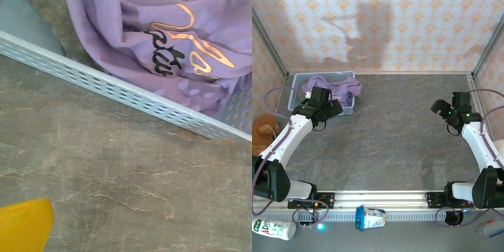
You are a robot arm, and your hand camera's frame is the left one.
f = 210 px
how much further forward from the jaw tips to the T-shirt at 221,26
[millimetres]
135mm.
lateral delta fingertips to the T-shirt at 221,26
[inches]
2.4in to the right.
